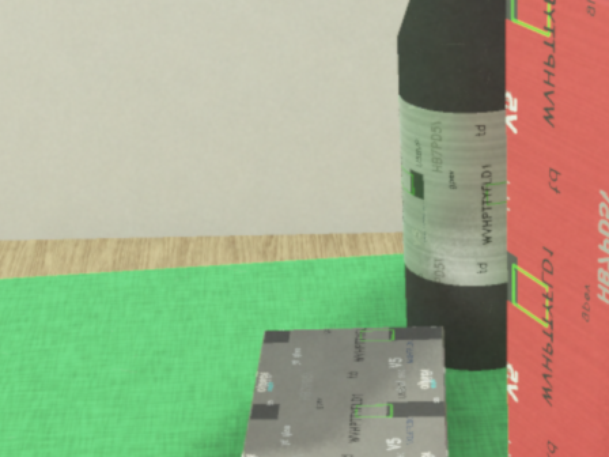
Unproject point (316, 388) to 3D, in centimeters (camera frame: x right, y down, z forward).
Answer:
(0.4, 6.1, 64.8)

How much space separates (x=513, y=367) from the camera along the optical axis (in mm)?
524

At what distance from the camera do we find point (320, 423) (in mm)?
623

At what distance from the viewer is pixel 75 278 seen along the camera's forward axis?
0.827 metres

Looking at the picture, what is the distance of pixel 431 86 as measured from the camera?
0.673 m

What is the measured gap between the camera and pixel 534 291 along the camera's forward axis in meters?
0.501

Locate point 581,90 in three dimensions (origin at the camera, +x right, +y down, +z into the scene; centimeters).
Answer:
(7.4, -3.7, 45.6)

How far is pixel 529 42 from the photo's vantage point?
1.556 feet

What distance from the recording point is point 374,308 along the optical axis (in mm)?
778

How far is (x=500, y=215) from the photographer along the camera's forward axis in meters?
0.690

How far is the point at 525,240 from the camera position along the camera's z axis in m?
0.500
